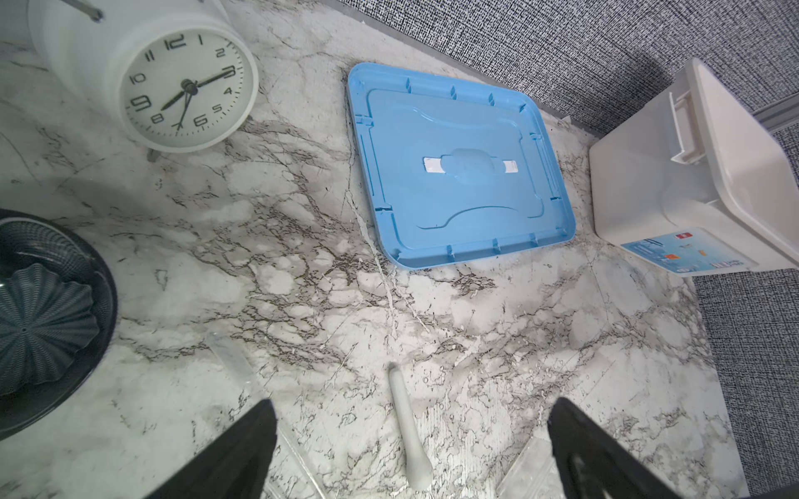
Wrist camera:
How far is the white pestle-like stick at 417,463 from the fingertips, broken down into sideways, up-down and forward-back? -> Move 0.3 inches right, 7.1 inches down and 3.3 inches forward.
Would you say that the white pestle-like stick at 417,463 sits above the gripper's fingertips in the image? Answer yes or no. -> No.
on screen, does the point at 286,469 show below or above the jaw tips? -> The point at 286,469 appears below the jaw tips in the frame.
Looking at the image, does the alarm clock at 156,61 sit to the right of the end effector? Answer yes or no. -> No.
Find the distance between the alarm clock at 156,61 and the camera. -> Looks like 7.0 inches.
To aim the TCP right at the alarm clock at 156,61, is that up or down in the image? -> Head up to aim at the alarm clock at 156,61.
